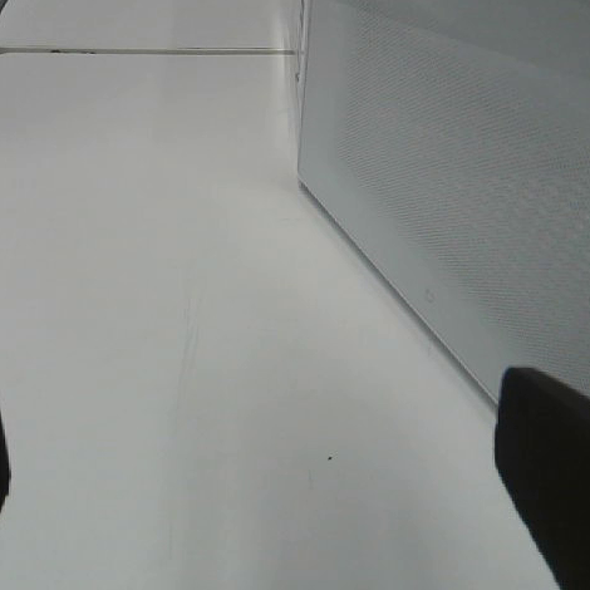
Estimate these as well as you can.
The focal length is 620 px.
**Question:** In the wrist-mounted camera's picture, how far above or below the tool's aim does the microwave near <483, 162> appear (m)?
**Answer:** 0.010m up in the wrist view.

**Question:** What forward distance along the approach axis separates the fingertips from the microwave near <483, 162> (m)?
**Answer:** About 0.224m along the axis.

**Question:** The microwave near <483, 162>, left of the hand or right of it?
**Answer:** It's right for the microwave near <483, 162>.

